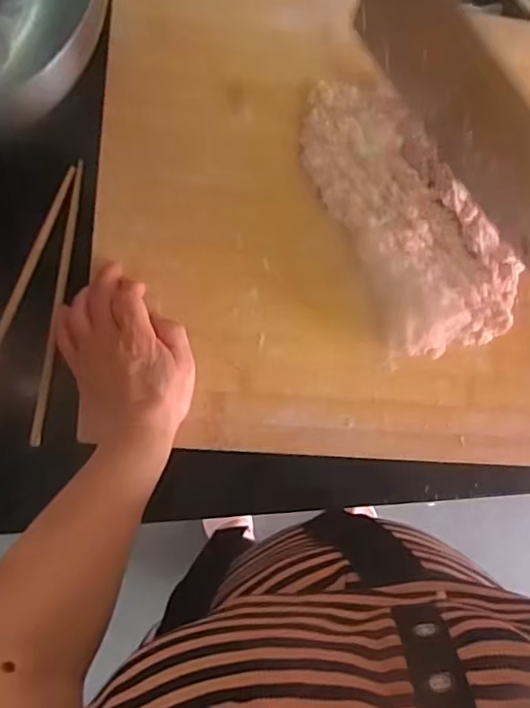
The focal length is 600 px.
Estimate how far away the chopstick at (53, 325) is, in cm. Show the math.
Edge pixels: (82, 161), (35, 448)
Real size ~ 23.3 cm
Size in the image = sqrt((82 - 35)**2 + (448 - 161)**2) = 291 px
Depth = focal length * real size / size in the image = 600 * 23.3 / 291 = 48.0 cm
